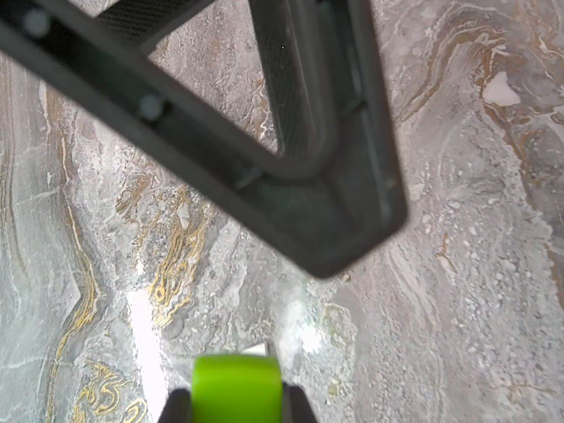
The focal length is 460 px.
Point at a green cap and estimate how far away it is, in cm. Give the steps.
Pixel: (237, 407)
Edge pixels: (192, 405), (281, 407)
Span in pixels = √((281 - 192)² + (407 - 405)²) = 89 px
Physical span ≈ 1.7 cm
Depth = focal length × physical span / span in pixels = 460 × 1.7 / 89 = 8.8 cm
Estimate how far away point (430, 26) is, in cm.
29.8
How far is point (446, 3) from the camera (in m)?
0.301
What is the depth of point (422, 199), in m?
0.262
